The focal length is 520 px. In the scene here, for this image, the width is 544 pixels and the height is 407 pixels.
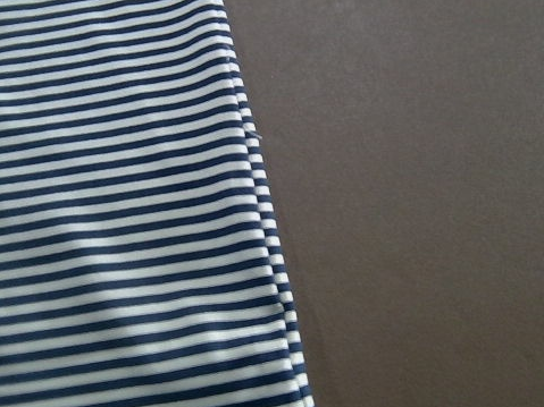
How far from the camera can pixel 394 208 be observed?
183mm

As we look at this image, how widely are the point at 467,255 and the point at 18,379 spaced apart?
0.152m

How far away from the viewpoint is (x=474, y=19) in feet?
0.676

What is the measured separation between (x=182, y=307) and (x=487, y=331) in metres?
0.098

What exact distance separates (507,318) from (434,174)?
0.053 m

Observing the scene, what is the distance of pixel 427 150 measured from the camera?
0.190m

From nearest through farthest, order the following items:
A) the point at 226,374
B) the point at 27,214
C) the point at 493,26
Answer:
the point at 226,374 < the point at 27,214 < the point at 493,26

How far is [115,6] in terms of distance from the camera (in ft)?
0.685

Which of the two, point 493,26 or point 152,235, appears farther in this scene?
point 493,26

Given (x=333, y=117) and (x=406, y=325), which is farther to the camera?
(x=333, y=117)

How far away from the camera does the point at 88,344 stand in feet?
0.554

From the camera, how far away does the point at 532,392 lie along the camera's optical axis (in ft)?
0.539

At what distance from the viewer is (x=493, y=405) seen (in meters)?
0.163

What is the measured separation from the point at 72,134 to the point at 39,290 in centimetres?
5.8

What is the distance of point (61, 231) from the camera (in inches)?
7.08

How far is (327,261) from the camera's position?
0.178 metres

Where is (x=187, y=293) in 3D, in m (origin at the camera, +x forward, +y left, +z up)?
(0.172, 0.028, -0.029)

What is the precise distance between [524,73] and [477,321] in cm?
9.5

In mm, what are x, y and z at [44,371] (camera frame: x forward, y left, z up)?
(167, 73, -54)

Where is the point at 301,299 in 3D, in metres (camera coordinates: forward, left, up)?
(0.174, -0.010, -0.032)

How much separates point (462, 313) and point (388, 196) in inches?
1.77

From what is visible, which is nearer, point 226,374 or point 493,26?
point 226,374

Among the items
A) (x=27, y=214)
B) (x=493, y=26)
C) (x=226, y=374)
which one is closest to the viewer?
(x=226, y=374)
